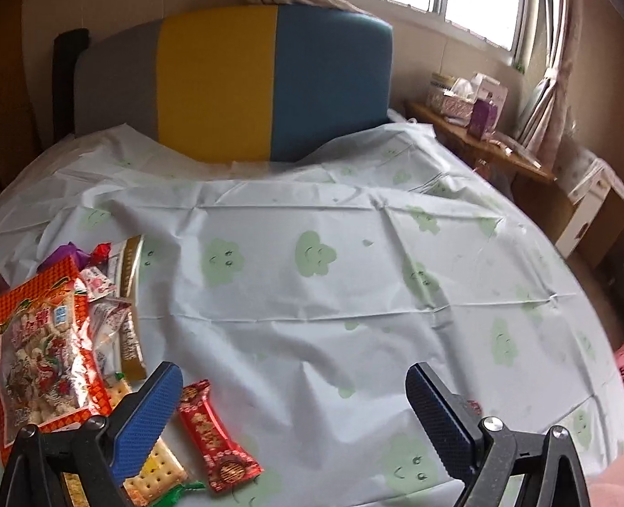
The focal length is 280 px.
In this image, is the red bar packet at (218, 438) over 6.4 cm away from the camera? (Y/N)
Y
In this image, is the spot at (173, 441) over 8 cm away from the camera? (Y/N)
Y
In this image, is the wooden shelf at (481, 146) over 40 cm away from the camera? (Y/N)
Y
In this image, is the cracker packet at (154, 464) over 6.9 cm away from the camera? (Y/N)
Y
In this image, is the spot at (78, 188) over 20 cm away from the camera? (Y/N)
Y
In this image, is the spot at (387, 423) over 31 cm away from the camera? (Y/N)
N
